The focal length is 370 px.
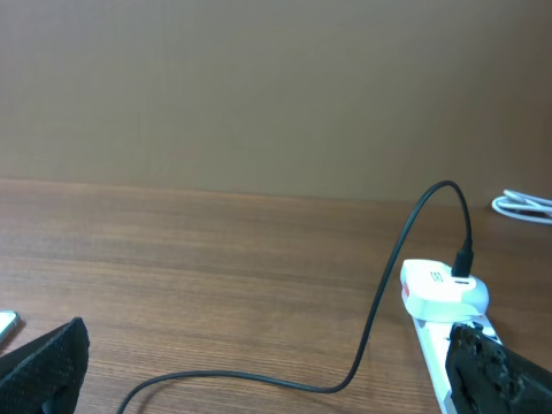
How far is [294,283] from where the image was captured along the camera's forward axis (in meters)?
0.426

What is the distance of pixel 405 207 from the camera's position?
2.035 feet

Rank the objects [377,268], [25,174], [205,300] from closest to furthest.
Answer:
[205,300] < [377,268] < [25,174]

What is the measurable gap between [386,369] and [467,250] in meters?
0.131

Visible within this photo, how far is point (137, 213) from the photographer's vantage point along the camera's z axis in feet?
1.857

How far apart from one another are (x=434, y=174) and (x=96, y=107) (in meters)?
0.565

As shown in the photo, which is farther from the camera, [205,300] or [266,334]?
[205,300]

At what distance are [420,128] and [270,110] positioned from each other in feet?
0.767

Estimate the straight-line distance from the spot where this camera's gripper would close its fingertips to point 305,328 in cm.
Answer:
28.0

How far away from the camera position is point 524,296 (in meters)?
0.421

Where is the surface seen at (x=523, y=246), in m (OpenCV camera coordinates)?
(0.345, 0.055, 0.522)

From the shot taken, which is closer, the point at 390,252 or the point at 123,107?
the point at 390,252

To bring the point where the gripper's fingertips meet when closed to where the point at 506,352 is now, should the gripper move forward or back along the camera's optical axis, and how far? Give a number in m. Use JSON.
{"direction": "back", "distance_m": 0.017}

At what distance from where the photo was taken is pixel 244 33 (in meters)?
0.539

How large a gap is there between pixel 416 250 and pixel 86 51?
57.0 centimetres

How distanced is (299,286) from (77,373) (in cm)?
34.2

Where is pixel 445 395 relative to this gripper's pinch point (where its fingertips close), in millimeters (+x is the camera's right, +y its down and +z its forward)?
(131, 109, 190)

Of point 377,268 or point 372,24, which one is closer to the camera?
point 377,268

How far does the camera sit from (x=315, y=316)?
14.77 inches

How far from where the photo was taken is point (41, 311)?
1.199ft

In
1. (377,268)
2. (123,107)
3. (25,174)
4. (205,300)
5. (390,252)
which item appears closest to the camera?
(205,300)

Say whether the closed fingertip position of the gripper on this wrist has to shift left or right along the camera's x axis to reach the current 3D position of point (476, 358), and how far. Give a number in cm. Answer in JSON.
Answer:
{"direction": "right", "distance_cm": 4.6}

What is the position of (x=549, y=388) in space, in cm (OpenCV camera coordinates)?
(4.7, 3.1, 6.5)

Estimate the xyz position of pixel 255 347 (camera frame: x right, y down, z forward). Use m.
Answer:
(-0.018, 0.127, 0.335)

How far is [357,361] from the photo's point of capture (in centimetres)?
31.1

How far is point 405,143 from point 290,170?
188mm

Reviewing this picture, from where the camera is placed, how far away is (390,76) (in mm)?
551
